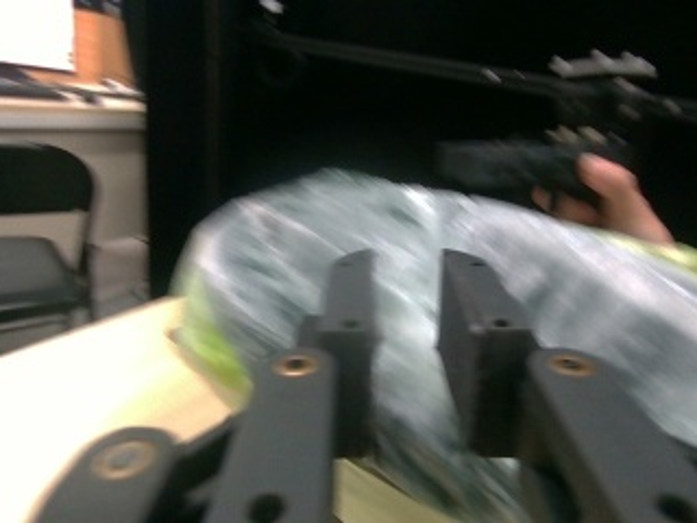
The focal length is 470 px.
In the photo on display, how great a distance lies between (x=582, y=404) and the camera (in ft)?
0.200

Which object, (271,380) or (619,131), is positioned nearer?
(271,380)

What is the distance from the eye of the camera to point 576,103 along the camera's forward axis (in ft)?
1.126

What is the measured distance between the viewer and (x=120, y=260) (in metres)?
2.006

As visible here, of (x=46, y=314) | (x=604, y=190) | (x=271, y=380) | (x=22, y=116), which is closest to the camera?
(x=271, y=380)

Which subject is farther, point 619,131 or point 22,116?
point 22,116

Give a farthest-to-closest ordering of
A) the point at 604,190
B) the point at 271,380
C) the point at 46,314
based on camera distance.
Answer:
1. the point at 46,314
2. the point at 604,190
3. the point at 271,380

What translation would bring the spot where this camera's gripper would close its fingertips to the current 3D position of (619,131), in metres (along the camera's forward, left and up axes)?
(0.224, -0.184, 0.101)

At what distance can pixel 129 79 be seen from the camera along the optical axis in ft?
7.213

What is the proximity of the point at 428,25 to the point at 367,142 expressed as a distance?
1.236 ft

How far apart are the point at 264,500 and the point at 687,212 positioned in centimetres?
133.9

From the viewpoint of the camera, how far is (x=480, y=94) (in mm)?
1258

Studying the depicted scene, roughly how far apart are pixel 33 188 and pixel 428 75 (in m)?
0.999

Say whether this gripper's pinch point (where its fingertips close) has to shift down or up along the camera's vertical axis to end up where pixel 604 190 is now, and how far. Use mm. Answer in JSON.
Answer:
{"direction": "up", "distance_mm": 56}

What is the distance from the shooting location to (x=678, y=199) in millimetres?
1101

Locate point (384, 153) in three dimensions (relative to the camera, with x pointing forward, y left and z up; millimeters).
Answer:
(1464, -113, 335)

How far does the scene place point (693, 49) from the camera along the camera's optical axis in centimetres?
101.4

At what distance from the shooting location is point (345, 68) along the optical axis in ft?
4.819

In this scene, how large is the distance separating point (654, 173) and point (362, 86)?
840mm

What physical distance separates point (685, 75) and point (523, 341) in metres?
1.276

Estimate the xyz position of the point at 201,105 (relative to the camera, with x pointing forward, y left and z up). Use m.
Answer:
(1.565, 0.485, 0.515)

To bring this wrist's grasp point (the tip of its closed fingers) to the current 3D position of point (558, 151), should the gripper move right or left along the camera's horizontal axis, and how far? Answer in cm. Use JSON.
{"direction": "right", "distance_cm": 13.3}

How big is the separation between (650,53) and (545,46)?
233mm

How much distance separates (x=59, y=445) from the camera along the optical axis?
409 mm

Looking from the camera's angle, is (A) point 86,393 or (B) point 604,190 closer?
(B) point 604,190

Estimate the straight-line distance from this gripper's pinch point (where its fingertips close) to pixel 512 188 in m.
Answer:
0.239

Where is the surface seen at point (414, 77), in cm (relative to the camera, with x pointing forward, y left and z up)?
(134.7, -19.2, 52.9)
